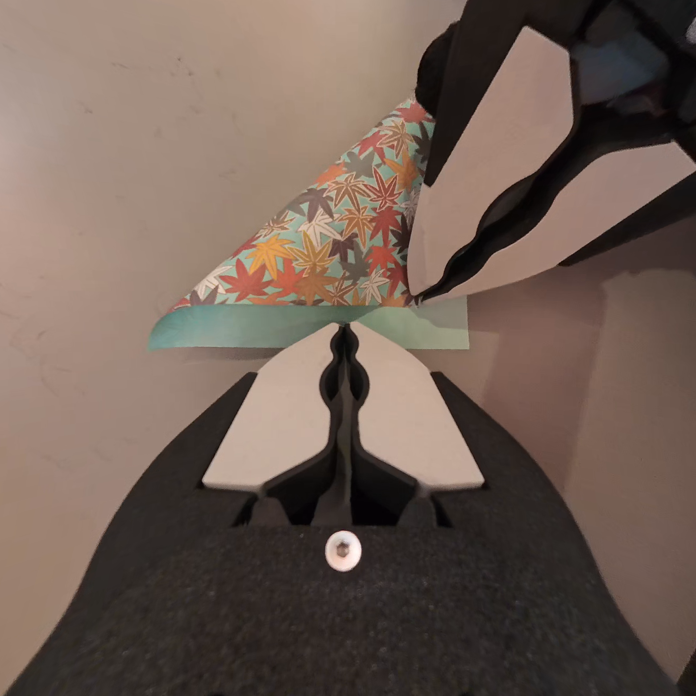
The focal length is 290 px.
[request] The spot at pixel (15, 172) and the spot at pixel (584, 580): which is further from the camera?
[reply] spot at pixel (15, 172)
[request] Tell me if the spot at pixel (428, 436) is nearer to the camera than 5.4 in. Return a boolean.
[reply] True
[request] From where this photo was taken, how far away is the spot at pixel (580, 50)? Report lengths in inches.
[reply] 3.2
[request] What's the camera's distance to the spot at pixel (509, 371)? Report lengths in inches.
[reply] 5.9
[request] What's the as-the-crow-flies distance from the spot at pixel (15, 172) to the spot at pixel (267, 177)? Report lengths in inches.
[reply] 4.9
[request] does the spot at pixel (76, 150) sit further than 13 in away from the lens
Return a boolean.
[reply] False
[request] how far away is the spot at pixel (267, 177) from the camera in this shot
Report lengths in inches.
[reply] 6.1
